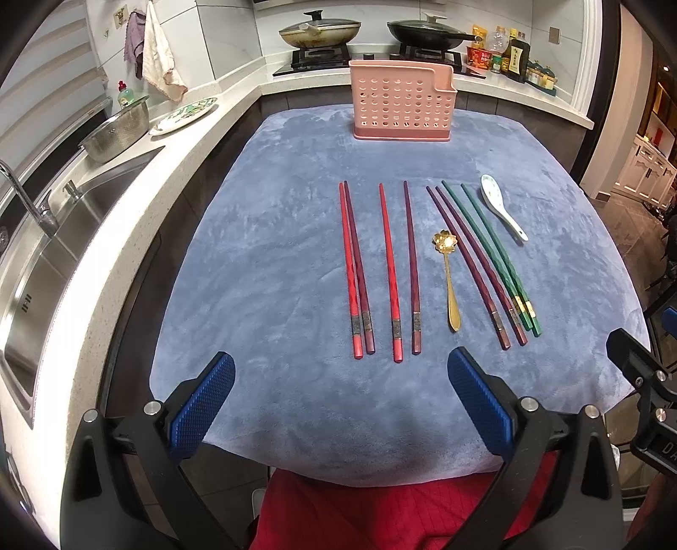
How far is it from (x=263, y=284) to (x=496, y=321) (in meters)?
0.24

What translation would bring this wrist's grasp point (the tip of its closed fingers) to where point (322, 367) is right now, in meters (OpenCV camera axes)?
(-0.015, 0.047, 0.086)

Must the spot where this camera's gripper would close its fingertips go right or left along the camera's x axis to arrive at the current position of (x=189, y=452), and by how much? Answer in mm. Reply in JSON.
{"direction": "left", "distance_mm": 48}

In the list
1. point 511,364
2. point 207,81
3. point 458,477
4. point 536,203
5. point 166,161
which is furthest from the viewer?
point 207,81

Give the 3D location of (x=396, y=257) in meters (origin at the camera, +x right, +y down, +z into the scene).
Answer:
(0.062, -0.019, 0.276)

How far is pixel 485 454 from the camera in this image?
0.15m

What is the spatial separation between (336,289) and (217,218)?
0.705ft

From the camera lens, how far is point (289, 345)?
9.10 inches

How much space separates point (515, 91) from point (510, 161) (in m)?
0.54

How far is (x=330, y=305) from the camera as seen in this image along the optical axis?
25.0 centimetres

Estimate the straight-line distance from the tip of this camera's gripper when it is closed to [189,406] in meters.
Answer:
0.08

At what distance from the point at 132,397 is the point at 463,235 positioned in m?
0.46

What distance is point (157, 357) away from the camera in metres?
0.23

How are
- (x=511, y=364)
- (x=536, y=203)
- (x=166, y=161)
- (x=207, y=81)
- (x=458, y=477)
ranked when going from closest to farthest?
(x=458, y=477) → (x=511, y=364) → (x=536, y=203) → (x=166, y=161) → (x=207, y=81)

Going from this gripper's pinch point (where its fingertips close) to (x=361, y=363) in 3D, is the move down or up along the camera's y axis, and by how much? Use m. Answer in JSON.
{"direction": "down", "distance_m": 0.042}

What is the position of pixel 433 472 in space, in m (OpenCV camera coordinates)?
(0.077, 0.161, 0.156)

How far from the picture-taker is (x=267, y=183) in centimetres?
37.2

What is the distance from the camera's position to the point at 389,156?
39.0cm

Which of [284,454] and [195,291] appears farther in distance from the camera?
[195,291]

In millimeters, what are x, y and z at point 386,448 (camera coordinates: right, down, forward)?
(38, 140, 173)

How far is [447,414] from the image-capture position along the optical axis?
0.18 metres

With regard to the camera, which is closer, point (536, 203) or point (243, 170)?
point (536, 203)

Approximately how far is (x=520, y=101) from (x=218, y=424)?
1.11 meters

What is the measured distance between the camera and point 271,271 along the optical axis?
27.9cm

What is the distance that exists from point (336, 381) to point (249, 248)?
186 mm

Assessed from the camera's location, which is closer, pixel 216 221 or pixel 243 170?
pixel 216 221

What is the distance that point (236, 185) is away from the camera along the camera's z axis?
38.1cm
